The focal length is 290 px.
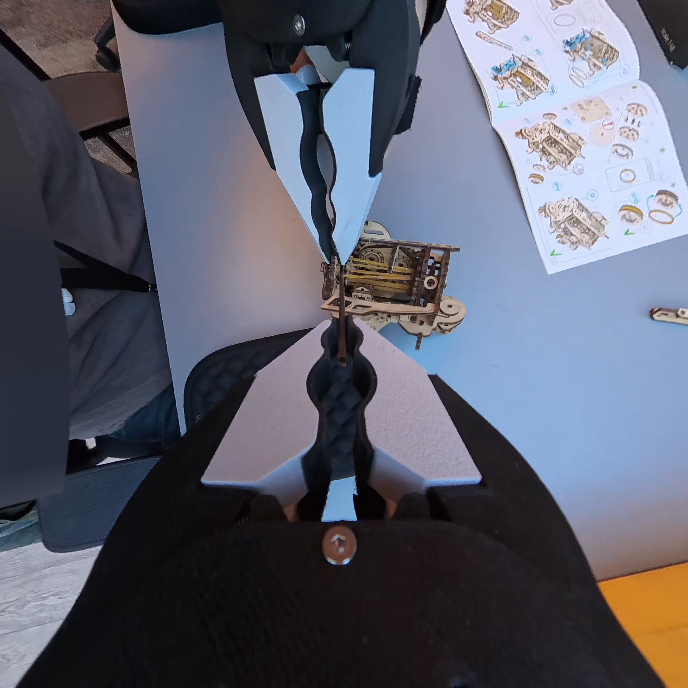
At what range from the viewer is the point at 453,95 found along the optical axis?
27.7 cm

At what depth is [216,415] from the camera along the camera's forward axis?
8.1 cm

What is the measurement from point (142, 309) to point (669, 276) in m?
0.49

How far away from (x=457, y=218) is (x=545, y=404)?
0.595 feet

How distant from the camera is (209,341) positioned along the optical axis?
265 millimetres

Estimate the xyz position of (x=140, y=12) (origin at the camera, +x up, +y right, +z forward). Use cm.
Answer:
(32.5, -20.0, 28.3)

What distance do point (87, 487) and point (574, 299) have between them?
0.59 meters

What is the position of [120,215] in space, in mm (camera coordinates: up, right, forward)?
(122, -212, 273)

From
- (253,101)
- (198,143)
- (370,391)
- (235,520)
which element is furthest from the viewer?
(198,143)

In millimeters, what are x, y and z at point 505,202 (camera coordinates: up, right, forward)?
(130, 148, 265)

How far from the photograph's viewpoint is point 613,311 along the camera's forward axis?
0.824ft

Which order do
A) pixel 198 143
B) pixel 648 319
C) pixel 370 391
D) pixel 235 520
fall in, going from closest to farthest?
pixel 235 520 < pixel 370 391 < pixel 648 319 < pixel 198 143

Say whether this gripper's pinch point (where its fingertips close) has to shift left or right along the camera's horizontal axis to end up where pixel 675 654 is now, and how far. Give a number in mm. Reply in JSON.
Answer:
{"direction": "right", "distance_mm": 189}

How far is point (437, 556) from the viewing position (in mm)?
49

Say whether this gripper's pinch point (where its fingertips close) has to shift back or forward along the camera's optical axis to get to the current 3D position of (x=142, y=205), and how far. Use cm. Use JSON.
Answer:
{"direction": "forward", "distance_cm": 14.5}

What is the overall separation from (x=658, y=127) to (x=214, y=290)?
0.43 m

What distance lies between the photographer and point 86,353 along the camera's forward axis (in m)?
0.25

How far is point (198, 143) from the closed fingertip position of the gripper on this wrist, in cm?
26.7

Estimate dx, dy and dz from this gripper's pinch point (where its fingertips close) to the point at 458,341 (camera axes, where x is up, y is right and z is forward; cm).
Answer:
(-1.1, 10.3, 10.2)

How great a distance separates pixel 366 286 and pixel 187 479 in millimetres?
164

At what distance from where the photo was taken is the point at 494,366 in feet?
0.82

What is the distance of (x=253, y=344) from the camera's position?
0.25m

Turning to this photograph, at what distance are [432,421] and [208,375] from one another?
215 millimetres

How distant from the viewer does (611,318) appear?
25.1 centimetres

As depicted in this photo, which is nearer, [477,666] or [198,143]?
[477,666]

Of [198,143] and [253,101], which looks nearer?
[253,101]

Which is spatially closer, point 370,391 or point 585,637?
point 585,637
